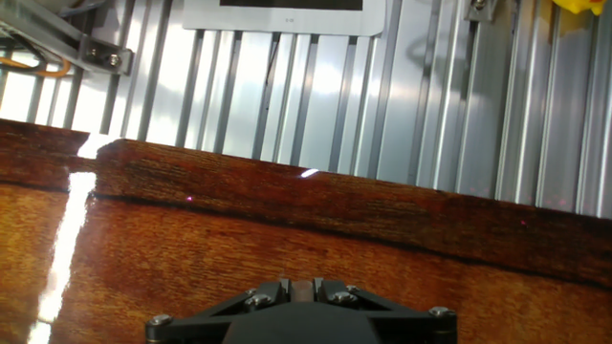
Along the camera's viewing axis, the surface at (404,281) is 0.42m out.
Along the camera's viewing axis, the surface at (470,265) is 0.42m out.
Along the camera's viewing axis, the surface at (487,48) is 0.44m out.
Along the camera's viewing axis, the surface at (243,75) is 0.45m out.
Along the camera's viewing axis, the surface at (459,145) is 0.44m out.
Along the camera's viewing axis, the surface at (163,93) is 0.45m out.
